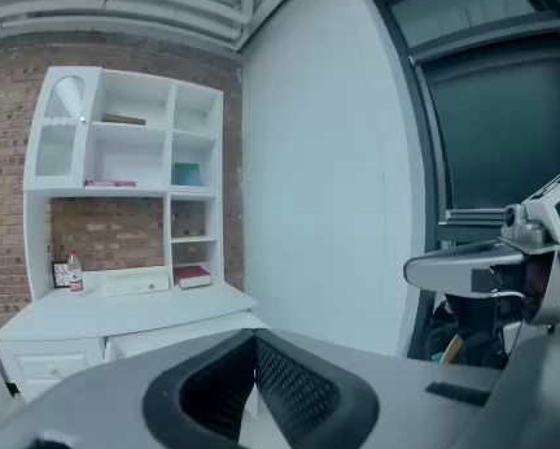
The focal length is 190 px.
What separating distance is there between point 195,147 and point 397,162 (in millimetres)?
1099

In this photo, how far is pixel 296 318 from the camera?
108.3 centimetres

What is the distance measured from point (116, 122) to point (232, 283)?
4.258 ft

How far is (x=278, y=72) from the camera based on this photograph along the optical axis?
45.03 inches

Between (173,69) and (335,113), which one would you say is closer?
(335,113)

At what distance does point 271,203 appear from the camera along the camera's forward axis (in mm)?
1240

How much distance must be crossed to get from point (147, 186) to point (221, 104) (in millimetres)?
676

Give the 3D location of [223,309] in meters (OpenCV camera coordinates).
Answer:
(-0.214, 0.333, 0.701)

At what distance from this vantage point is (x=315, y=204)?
0.98 m

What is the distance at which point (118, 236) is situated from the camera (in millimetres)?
935

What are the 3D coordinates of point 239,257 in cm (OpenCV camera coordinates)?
(-31.6, 25.9, 148.6)

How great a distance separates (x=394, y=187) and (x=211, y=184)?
94.0 cm

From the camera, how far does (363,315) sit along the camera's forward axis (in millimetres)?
774

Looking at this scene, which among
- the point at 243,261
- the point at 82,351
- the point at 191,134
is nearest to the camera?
the point at 82,351

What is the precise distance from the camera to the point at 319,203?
96.2cm

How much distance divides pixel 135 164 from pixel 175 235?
20.40 inches

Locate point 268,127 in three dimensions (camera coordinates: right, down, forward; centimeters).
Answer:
(-6.2, -64.7, 124.2)

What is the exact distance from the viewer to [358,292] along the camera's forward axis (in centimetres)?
80.1

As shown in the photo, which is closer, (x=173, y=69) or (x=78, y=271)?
(x=78, y=271)

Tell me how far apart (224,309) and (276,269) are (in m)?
0.55

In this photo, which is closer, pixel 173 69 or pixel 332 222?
pixel 332 222

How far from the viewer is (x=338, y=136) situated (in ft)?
2.82

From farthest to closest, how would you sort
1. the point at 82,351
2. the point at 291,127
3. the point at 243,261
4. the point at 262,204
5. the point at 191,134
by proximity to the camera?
the point at 243,261
the point at 262,204
the point at 291,127
the point at 191,134
the point at 82,351
